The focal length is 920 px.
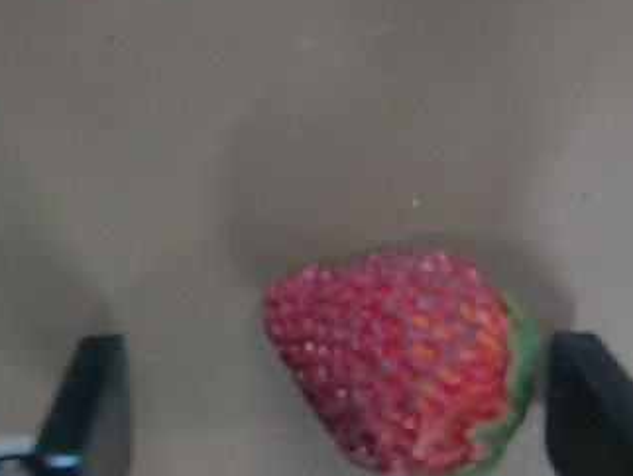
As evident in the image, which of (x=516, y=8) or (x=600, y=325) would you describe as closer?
(x=516, y=8)

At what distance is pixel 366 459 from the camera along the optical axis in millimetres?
127

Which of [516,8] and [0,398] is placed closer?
[516,8]

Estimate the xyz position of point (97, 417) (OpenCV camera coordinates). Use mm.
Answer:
(-30, 24, 125)

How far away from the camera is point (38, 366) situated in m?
0.150

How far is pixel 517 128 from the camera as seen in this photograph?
0.137 metres

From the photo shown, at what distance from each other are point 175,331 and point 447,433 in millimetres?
47

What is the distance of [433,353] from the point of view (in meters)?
0.124

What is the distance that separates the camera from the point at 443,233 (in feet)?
0.470

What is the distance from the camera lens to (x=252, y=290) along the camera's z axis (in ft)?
0.478

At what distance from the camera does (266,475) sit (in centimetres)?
16.0

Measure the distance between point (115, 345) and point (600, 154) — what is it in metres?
0.080

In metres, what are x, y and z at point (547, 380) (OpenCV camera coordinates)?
(0.038, 0.023, 0.156)

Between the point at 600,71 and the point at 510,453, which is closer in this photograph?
the point at 600,71

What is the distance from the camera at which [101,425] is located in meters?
0.127

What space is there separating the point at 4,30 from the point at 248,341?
0.200 ft

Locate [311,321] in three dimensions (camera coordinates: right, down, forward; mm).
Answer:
(-1, 12, 132)

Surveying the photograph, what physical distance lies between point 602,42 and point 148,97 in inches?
2.60

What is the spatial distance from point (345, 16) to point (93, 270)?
55mm

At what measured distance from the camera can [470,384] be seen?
0.409ft
